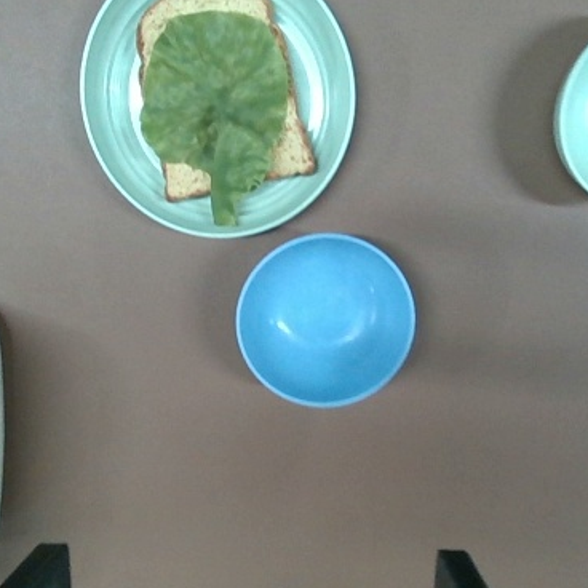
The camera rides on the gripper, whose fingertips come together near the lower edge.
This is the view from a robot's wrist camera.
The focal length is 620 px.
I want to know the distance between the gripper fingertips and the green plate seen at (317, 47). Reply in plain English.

The gap from the gripper tips to the green plate is around 402 millimeters.

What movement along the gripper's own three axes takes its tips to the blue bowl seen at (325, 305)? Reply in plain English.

The gripper-frame move from the fingertips to the blue bowl seen at (325, 305) is 36 millimeters to the right, 67 millimeters up and 354 millimeters forward.

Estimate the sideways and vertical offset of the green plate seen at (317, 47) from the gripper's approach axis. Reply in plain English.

In the tool frame, pointing the fingers straight at the green plate seen at (317, 47) calls for a shift of 28 millimeters to the right and 256 millimeters up.

